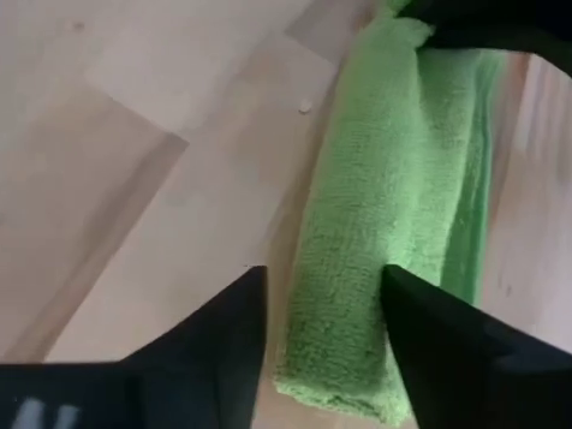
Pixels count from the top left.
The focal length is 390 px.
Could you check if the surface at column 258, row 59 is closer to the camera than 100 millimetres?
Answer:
No
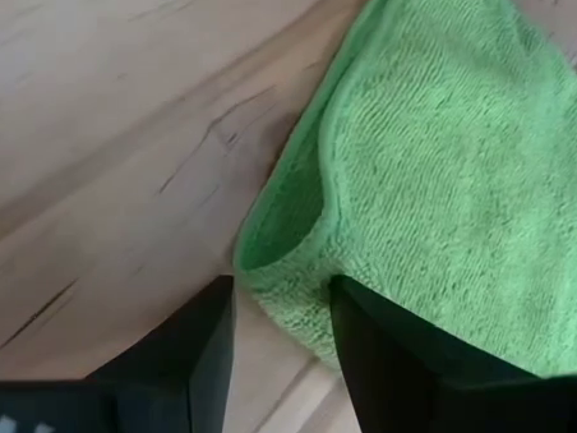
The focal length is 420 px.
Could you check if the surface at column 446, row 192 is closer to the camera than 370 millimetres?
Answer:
Yes
